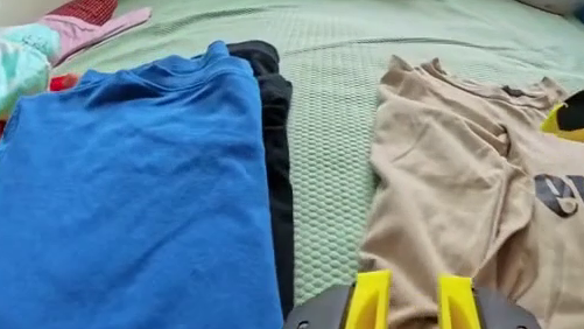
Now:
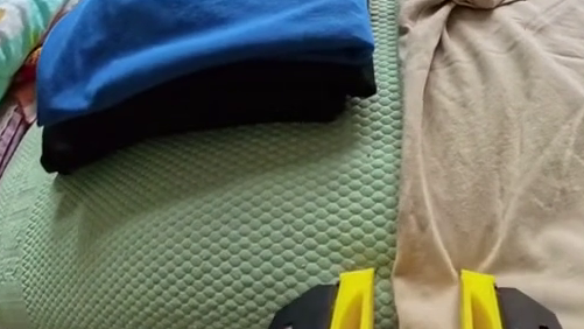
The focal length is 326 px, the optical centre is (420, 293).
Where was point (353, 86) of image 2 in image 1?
out of view
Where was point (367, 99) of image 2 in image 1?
out of view
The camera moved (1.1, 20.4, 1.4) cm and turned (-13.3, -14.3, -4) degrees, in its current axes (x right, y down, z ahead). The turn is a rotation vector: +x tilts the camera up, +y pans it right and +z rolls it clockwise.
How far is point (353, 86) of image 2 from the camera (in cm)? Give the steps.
Match in image 1: out of view, so can't triangulate
Estimated depth ≈ 18.8 cm
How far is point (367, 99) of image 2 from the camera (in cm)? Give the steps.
Match in image 1: out of view, so can't triangulate
Estimated depth ≈ 20.5 cm
